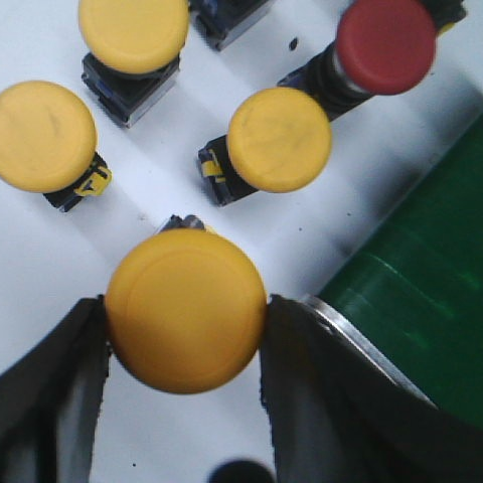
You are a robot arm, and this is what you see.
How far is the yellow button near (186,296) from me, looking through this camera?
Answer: roughly 12.2 cm
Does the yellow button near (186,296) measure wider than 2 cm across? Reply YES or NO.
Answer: YES
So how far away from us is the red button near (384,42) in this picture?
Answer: roughly 18.2 cm
